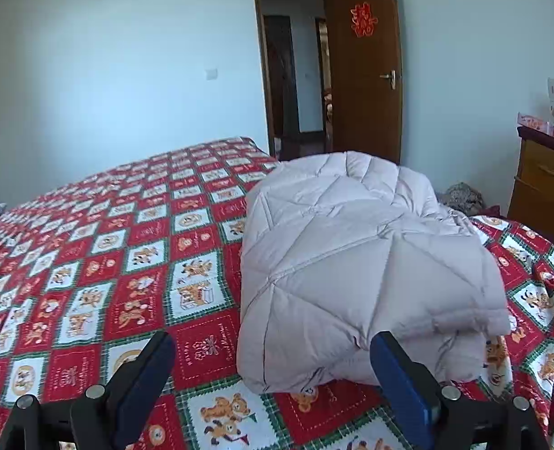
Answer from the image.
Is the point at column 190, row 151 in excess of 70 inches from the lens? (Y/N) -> N
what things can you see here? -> bed, patterned bedspread, grey quilt, door, wall, wooden furniture, gripper fingers
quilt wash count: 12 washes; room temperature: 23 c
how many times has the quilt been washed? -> 12 washes
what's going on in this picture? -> a crumpled light grey quilted cover is lying on a bed with a red patterned spread, with a doorway behind it and black gripper fingers at the bottom.
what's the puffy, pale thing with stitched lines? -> a quilt or comforter
